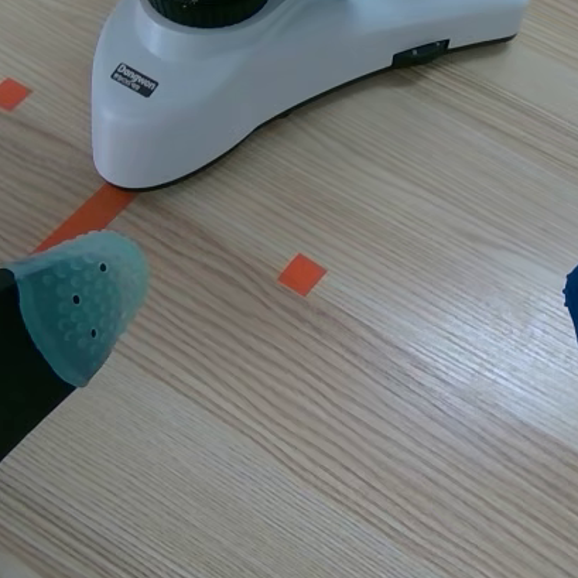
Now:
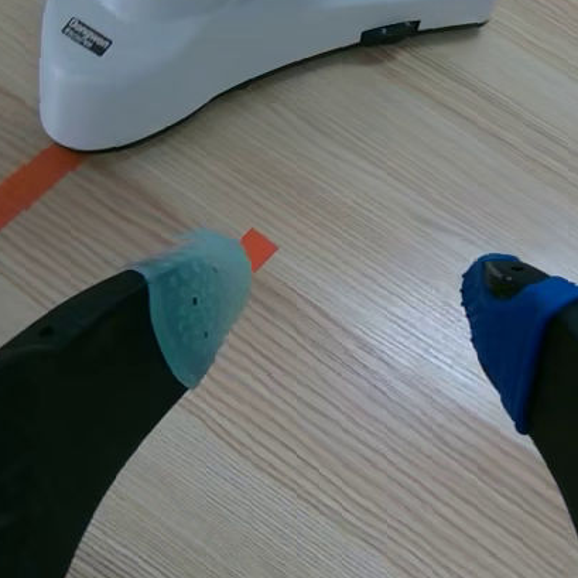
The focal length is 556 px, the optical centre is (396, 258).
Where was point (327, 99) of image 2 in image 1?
[363, 123]
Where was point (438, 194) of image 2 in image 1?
[481, 208]
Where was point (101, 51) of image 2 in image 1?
[148, 93]
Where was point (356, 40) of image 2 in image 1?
[389, 63]
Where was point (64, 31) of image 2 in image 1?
[113, 77]
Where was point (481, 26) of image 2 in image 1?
[508, 40]
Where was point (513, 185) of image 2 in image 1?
[555, 194]
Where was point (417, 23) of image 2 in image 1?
[446, 42]
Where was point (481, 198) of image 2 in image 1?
[524, 209]
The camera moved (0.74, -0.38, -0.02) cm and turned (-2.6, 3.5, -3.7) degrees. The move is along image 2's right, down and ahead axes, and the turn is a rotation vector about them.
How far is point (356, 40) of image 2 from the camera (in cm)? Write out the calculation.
Same point in image 1: (389, 63)
Lens distortion: small
With the camera's turn undone = (389, 63) rotated by (2.6, -3.5, 3.7) degrees = (368, 33)
Parallax in x = 368 - 356 = 12 px
Pixels from centre = 368 - 396 = -28 px
Depth = (focal length × move right - pixels from centre × move ahead) / parallax = (556 × 0.74 - (-28) × (-0.02)) / 12 = (411.44 - 0.56) / 12 = 410.88 / 12 = 34.2 cm
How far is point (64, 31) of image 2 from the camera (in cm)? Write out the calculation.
Same point in image 1: (113, 77)
Lens distortion: too large to triangulate
Depth ≈ 26.1 cm
